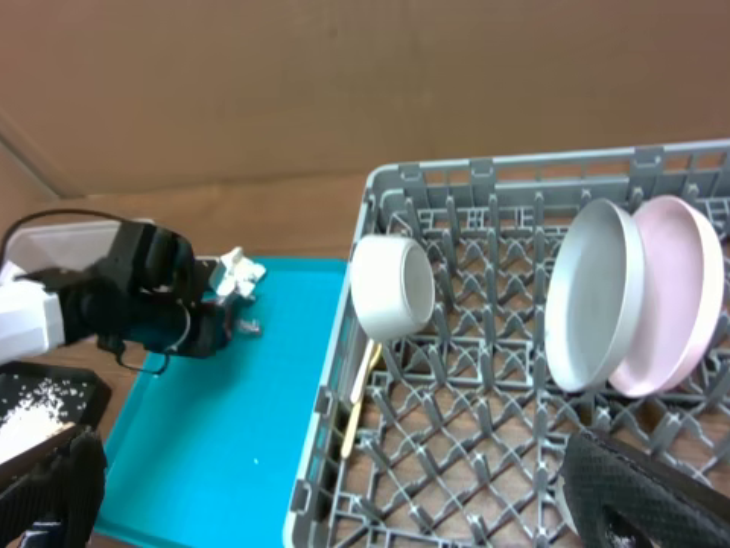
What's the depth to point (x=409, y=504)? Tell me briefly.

Looks like 51.1 centimeters.

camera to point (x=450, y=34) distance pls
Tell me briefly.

Maybe 62.9 centimeters.

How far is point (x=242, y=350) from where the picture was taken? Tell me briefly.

Close to 68.9 centimeters.

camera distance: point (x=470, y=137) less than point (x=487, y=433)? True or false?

false

